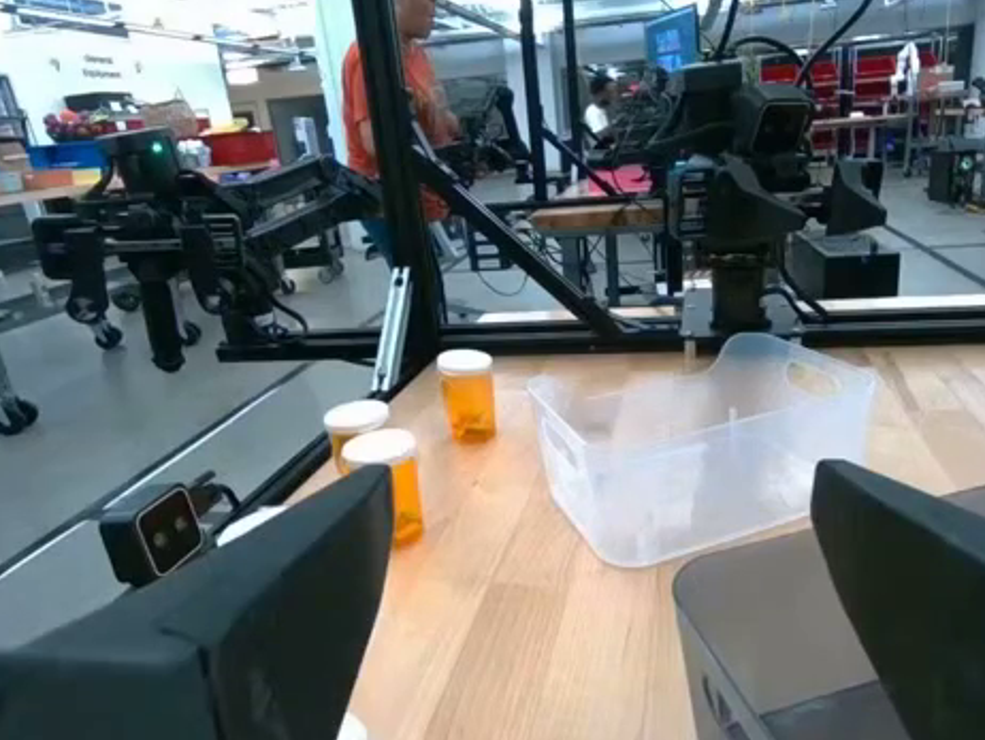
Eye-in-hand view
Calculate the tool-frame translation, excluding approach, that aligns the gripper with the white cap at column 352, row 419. 15 centimeters to the left, then 13 centimeters down.
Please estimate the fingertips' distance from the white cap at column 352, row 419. 39 centimeters.
